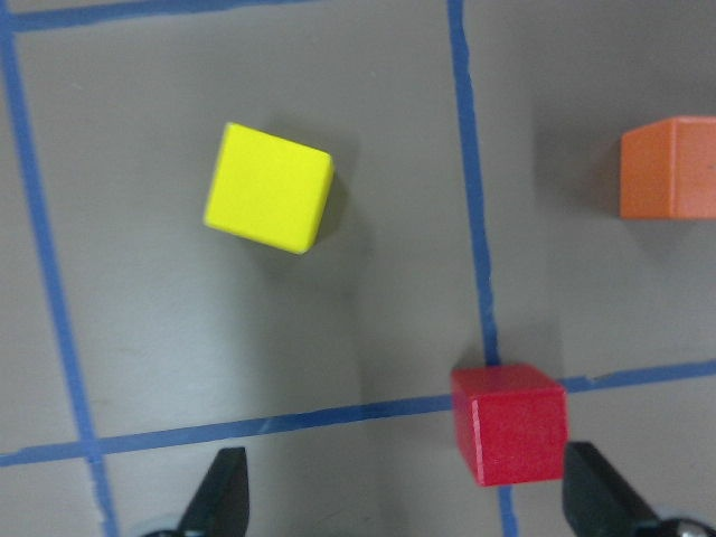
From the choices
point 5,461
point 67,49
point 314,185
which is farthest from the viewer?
point 5,461

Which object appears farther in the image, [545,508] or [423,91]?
[545,508]

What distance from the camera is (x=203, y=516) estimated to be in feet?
0.366

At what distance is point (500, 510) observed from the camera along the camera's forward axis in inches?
12.39

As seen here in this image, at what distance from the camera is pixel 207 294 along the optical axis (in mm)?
296

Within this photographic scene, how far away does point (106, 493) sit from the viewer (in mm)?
306

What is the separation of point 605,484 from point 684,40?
0.279 meters

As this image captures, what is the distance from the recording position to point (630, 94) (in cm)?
29.3

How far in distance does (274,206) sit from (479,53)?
0.147 meters

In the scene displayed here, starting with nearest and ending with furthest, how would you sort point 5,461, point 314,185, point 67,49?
point 314,185, point 67,49, point 5,461

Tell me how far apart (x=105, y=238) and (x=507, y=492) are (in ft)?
0.913

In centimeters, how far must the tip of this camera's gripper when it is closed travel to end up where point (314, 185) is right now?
13.3

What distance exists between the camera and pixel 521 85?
291 mm

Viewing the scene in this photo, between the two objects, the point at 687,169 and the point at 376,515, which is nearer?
the point at 687,169

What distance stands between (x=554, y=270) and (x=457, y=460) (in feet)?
0.416

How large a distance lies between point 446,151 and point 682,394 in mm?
204

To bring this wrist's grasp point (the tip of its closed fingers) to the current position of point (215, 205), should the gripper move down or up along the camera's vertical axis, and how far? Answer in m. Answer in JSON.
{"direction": "up", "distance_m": 0.088}

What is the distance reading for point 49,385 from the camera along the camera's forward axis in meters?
0.299

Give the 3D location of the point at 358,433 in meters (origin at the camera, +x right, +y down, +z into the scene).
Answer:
(-0.001, 0.096, 0.307)

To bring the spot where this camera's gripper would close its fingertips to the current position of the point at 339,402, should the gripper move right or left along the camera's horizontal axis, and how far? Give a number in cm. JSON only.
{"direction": "left", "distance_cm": 2.5}

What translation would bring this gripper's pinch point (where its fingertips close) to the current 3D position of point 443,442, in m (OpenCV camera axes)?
(0.037, 0.045, 0.149)

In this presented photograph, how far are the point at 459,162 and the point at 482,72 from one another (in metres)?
0.051

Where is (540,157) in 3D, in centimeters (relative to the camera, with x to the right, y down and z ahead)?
(10.2, -6.5, 29.5)

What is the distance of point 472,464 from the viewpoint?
269 millimetres

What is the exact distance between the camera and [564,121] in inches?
11.56

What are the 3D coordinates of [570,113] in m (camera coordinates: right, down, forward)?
(0.118, -0.089, 0.293)

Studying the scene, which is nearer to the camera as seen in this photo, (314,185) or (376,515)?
(314,185)
